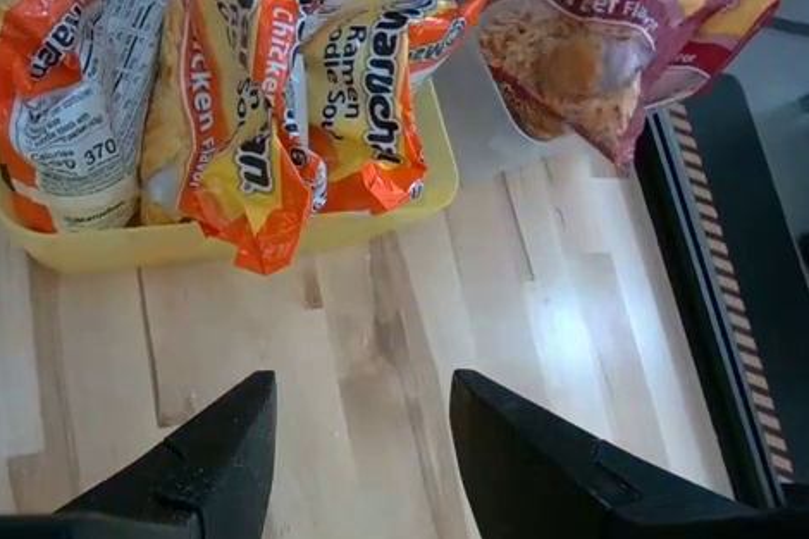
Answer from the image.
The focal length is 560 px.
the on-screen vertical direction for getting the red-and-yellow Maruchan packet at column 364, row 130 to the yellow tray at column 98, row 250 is down
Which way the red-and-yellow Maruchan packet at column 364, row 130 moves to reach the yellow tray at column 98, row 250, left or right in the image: left.
